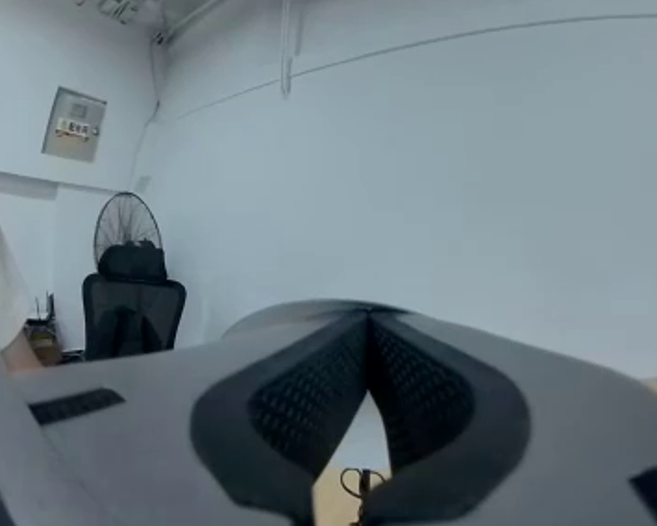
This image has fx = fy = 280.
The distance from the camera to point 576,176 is 0.7 m.
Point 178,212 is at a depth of 2.0 m.
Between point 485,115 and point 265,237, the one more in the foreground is point 485,115.
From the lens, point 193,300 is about 2.0 m away.
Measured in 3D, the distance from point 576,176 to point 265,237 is 1.4 m.
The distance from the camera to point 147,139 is 2.3 m.
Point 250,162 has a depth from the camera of 1.6 m.
